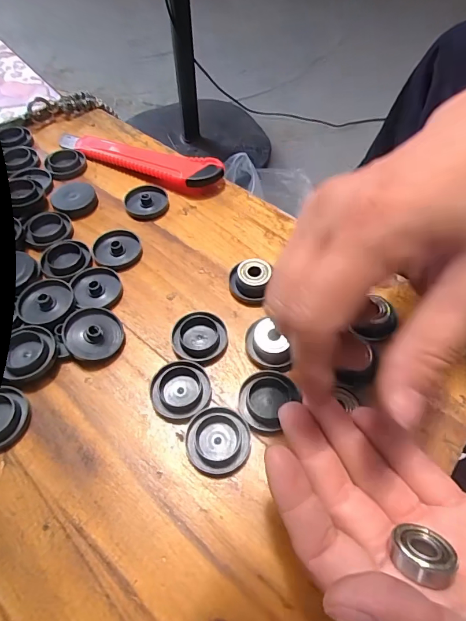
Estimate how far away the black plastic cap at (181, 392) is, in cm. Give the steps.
Edges: (180, 361), (180, 423)
Real size ≈ 3.4 cm
Size in the image = 423 - 361 = 62 px
Focal length ≈ 390 px
Depth = focal length · real size / size in the image = 390 · 3.4 / 62 = 21.4 cm
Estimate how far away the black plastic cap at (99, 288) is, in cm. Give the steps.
Edges: (71, 287), (122, 287)
Real size ≈ 3.3 cm
Size in the image = 122 - 71 = 51 px
Depth = focal length · real size / size in the image = 390 · 3.3 / 51 = 25.2 cm
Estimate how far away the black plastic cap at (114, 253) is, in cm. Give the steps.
Edges: (92, 250), (142, 250)
Real size ≈ 3.5 cm
Size in the image = 142 - 92 = 50 px
Depth = focal length · real size / size in the image = 390 · 3.5 / 50 = 27.3 cm
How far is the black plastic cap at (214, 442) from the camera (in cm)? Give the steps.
Edges: (218, 406), (218, 478)
Real size ≈ 3.6 cm
Size in the image = 478 - 406 = 72 px
Depth = focal length · real size / size in the image = 390 · 3.6 / 72 = 19.5 cm
